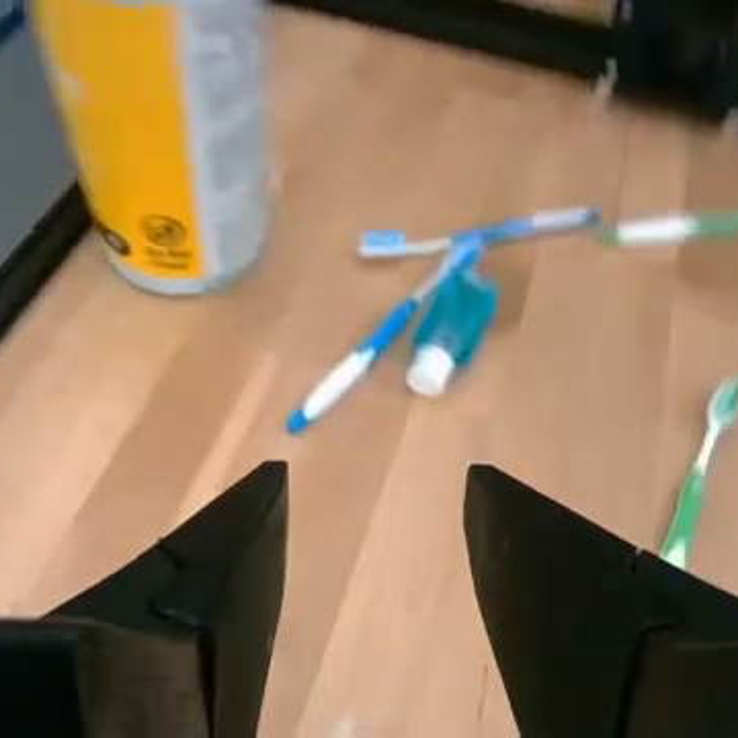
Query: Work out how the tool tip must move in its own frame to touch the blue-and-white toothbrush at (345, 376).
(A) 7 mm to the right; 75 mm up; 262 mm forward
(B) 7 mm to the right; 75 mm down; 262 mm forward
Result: (B)
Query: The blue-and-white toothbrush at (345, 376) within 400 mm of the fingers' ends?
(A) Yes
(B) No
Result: (A)
